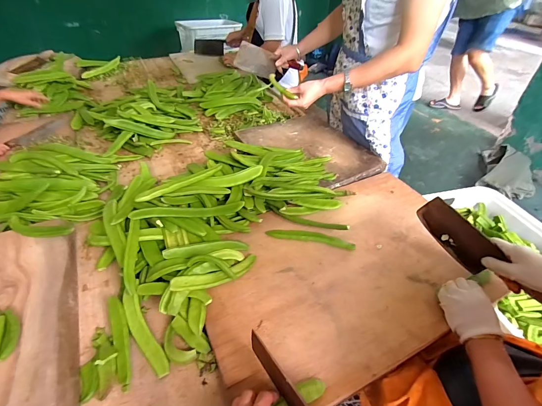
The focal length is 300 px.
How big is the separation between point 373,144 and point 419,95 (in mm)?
199

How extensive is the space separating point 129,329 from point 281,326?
0.934ft

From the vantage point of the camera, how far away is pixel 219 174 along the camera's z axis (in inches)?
33.31

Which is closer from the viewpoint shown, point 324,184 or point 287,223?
point 287,223

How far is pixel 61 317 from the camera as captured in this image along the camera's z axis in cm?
54.1

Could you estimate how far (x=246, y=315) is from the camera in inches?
21.85

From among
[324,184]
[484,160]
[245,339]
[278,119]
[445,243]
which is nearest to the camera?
[245,339]

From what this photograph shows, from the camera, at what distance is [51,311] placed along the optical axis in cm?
54.1

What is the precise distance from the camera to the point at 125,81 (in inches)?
59.21

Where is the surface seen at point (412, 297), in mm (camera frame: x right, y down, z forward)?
(284, 190, 595)

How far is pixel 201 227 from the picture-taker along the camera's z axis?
0.670 m

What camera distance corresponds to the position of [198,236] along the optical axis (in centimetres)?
67.6

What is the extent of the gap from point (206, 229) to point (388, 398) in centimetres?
49.6

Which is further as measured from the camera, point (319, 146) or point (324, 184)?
point (319, 146)

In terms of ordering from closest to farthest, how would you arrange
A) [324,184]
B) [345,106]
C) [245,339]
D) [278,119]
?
[245,339]
[324,184]
[345,106]
[278,119]

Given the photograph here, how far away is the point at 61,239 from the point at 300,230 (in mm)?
547

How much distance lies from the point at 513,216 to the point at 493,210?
0.213 feet

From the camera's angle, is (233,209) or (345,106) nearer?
(233,209)

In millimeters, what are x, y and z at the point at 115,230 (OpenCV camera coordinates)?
(-351, 63, 665)

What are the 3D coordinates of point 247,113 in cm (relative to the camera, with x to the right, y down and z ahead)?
(-9.5, -36.6, 120.9)

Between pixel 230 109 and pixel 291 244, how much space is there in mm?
810

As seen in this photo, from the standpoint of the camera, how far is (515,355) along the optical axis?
1.841ft

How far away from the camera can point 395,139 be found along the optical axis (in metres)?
0.948
